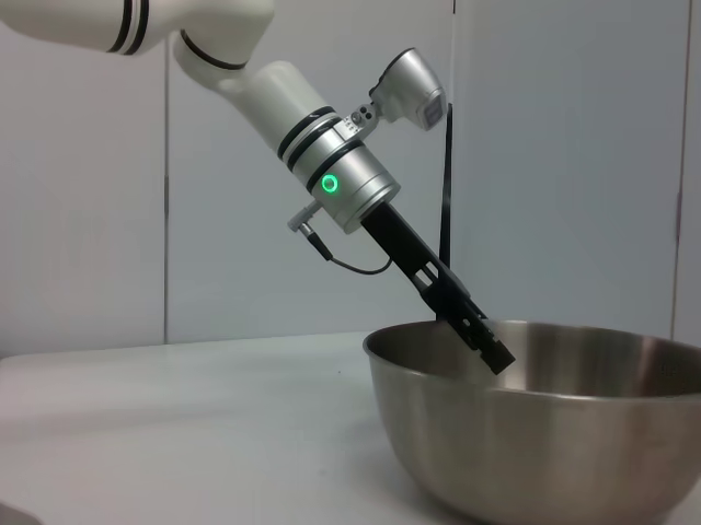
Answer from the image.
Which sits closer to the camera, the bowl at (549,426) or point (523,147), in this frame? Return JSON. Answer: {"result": "bowl at (549,426)"}
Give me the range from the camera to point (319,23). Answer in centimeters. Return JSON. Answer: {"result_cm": 92.1}
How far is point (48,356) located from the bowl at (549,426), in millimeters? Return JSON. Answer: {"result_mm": 664}
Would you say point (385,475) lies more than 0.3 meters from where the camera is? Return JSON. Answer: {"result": true}
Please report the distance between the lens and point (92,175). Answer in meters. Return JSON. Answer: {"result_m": 0.827}
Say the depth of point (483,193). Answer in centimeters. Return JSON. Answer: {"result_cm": 98.6}
